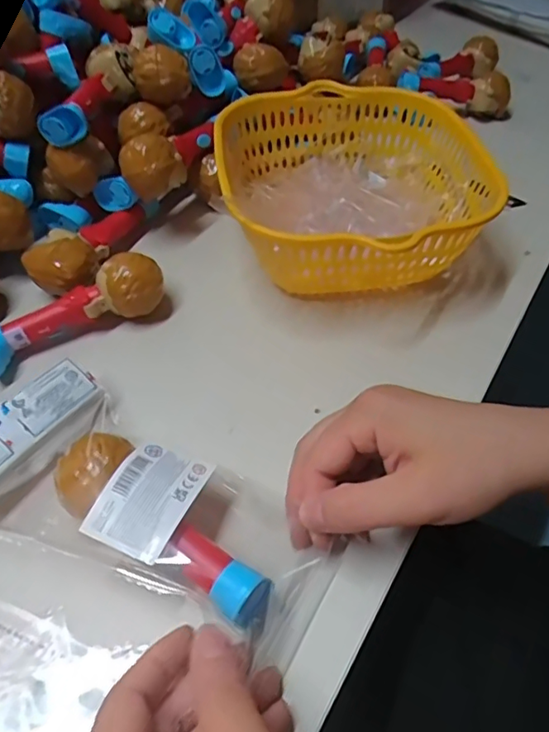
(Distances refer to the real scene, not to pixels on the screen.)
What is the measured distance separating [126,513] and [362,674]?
25.5cm

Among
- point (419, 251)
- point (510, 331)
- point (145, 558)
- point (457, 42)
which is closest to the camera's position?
point (145, 558)

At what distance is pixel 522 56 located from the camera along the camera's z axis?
27.29 inches

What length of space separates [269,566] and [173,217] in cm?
30.4

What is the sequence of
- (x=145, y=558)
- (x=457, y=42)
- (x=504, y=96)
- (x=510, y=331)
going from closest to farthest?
(x=145, y=558), (x=510, y=331), (x=504, y=96), (x=457, y=42)

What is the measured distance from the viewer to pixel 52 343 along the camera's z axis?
36.8 cm

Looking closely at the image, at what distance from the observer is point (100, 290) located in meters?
0.366

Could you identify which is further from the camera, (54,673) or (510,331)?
(510,331)

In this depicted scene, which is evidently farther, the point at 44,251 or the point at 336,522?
the point at 44,251

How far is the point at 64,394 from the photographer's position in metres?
0.318

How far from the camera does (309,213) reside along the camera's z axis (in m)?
0.408

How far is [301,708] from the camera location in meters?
0.250

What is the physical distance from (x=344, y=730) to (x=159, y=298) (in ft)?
1.070

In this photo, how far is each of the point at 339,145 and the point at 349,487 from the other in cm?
32.7

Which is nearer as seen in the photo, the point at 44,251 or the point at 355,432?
the point at 355,432

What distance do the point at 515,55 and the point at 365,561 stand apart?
2.392 ft

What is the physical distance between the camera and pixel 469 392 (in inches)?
14.59

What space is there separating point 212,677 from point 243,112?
1.261 feet

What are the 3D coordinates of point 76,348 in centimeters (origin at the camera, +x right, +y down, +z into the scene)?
(-13.4, -1.3, 37.4)

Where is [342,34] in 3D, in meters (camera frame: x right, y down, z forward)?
(0.083, -0.405, 0.633)

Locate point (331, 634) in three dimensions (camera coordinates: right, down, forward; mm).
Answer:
(28, 129, 268)

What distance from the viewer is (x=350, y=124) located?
0.456 m

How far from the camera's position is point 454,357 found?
0.378 metres
